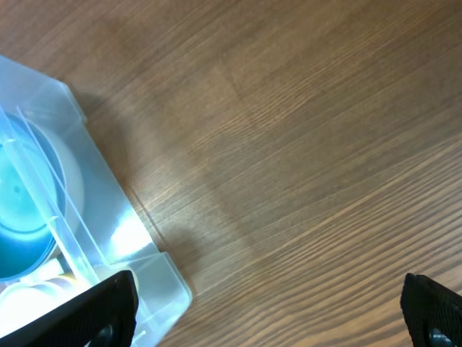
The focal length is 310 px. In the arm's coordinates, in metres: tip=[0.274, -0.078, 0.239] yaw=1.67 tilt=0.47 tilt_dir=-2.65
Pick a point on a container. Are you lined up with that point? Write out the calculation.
Container: at (24, 101)
Going straight down, the gripper lands at: (322, 205)
Error right in the picture ≈ -0.303 m
Error up in the picture ≈ 0.108 m
Picture right, in the arm's axes = (cos(yaw), sin(yaw)) = (cos(1.67), sin(1.67)) = (-0.099, 0.995)
Picture up, in the arm's axes = (-sin(yaw), cos(yaw)) = (-0.995, -0.099)
Move = error right × picture right + error up × picture up = -0.303 × (-0.099, 0.995) + 0.108 × (-0.995, -0.099) = (-0.077, -0.312) m
Goal = tip + move = (0.274, -0.078) + (-0.077, -0.312) = (0.197, -0.390) m
Distance to move = √((-0.077)² + (-0.312)²) = 0.321 m
Lined up (within 0.02 m)? 0.321 ≥ 0.02, so no
